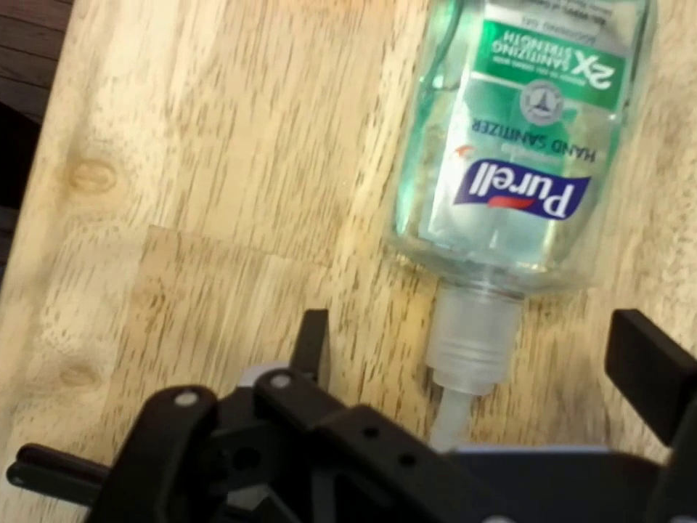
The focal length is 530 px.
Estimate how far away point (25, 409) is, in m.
0.177
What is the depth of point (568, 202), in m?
0.153
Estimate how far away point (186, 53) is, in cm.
18.3
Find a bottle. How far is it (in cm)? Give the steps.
Pixel: (520, 144)
Edge pixels: (395, 197), (595, 234)
Size in the image = √((595 − 395)² + (234 − 197)²) = 203 px
True size ≈ 6.2 cm
Distance = focal length × true size ÷ size in the image = 530 × 6.2 ÷ 203 = 16.2 cm
